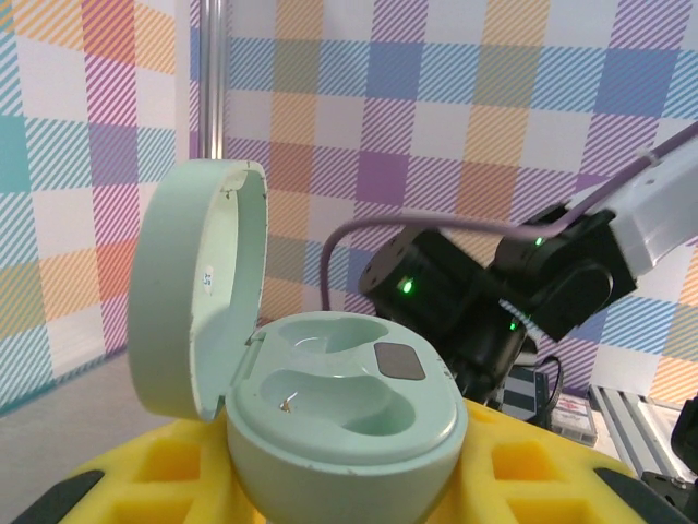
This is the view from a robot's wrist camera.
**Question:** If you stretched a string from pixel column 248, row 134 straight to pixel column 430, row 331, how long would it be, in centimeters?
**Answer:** 64cm

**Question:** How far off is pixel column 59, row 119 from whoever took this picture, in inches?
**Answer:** 21in

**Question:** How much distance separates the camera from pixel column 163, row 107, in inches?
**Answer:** 28in

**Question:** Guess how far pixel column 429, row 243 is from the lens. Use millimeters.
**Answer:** 280mm

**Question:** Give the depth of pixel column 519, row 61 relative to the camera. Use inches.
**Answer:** 25in

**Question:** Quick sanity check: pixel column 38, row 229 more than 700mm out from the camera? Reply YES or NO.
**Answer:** NO

